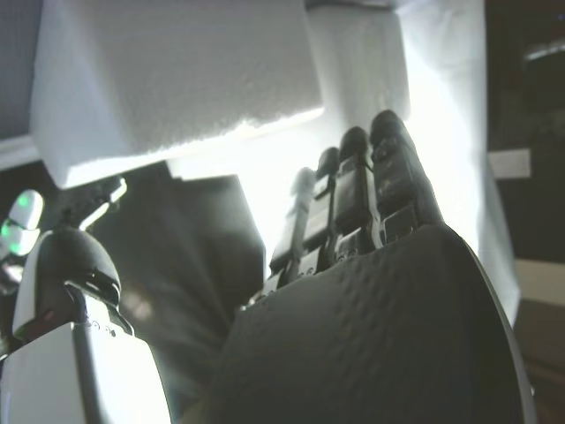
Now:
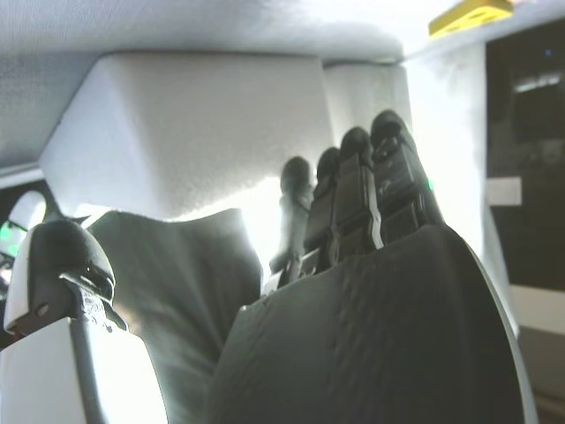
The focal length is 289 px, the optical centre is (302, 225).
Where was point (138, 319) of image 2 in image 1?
[146, 298]
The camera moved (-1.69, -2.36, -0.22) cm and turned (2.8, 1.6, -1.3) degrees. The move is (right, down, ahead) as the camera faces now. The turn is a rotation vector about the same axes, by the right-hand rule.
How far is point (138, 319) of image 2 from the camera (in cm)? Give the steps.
Same point in image 1: (146, 298)
Lens distortion: small
Corrected for the turn = (146, 298) rotated by (-2.8, -1.6, 1.3) degrees = (131, 311)
Shift in y = 311 − 319 = -8 px, too small to triangulate
Depth by eye ≈ 85.6 cm
